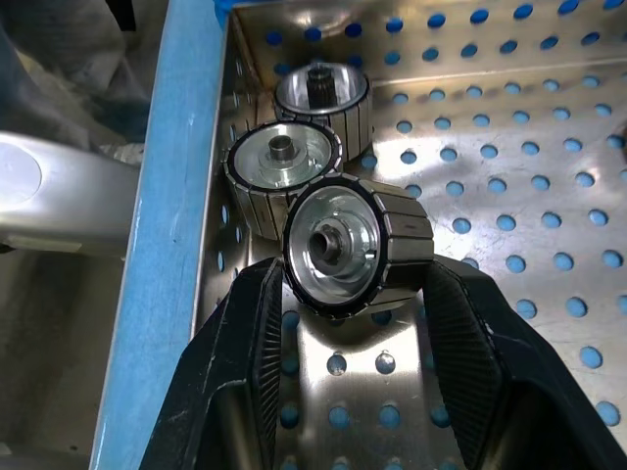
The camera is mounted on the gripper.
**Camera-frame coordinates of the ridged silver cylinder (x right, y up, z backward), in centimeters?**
(2.4, 0.2, -9.7)

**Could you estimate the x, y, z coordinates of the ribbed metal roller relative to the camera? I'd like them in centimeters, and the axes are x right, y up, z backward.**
(1.3, 0.0, -10.0)

